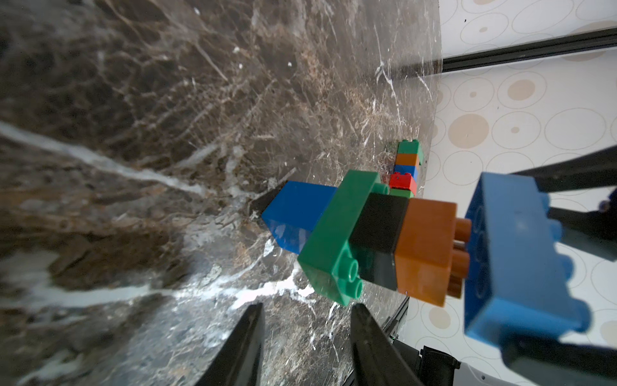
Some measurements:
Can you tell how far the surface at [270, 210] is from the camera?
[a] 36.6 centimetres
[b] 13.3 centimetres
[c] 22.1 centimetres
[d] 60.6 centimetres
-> b
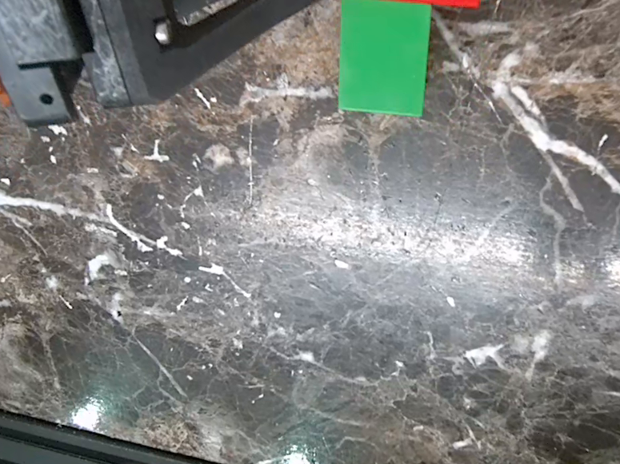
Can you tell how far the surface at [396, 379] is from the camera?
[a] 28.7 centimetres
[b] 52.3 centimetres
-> a
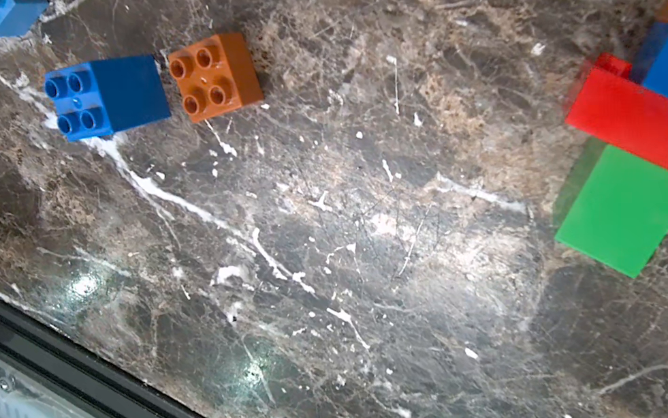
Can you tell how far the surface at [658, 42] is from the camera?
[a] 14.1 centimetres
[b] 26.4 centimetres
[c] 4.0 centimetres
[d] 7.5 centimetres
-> a
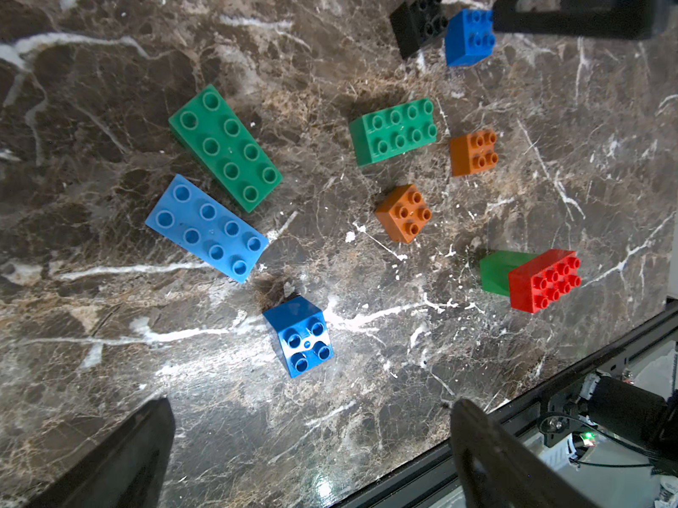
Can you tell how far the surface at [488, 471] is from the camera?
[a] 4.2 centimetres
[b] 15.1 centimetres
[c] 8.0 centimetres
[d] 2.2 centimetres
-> c
